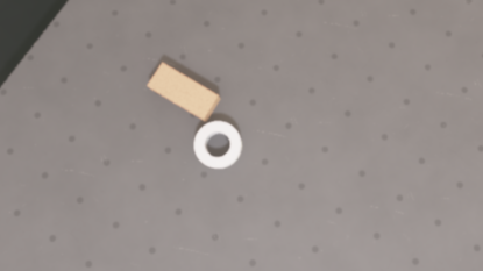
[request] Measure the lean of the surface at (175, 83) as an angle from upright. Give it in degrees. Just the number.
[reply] 90
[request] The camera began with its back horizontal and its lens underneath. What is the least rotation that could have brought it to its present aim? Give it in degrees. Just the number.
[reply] 8
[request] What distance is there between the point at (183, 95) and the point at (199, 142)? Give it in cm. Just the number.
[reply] 6
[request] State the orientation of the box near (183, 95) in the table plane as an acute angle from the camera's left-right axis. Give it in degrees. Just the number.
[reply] 31
